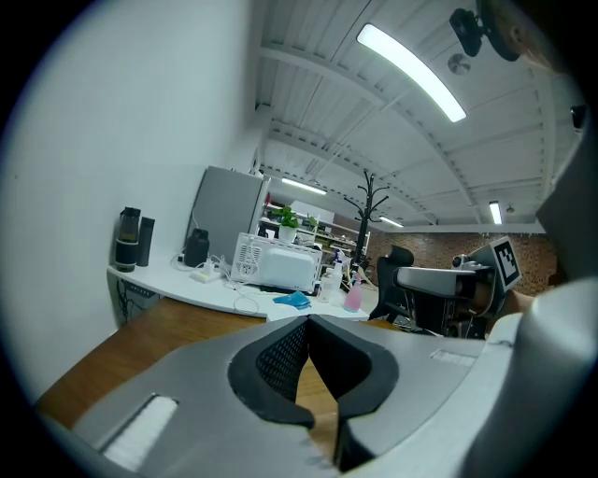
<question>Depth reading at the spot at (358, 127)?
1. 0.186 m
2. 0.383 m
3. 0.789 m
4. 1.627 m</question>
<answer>4. 1.627 m</answer>
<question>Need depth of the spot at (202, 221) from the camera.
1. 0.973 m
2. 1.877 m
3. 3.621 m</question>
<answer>1. 0.973 m</answer>
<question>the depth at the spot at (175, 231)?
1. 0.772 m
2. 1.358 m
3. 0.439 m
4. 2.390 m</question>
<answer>1. 0.772 m</answer>
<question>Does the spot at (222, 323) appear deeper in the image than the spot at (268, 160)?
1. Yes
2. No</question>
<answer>2. No</answer>
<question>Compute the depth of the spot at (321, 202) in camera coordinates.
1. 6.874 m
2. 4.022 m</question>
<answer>2. 4.022 m</answer>
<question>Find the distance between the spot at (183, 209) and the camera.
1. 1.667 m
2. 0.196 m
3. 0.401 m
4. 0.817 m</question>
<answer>4. 0.817 m</answer>
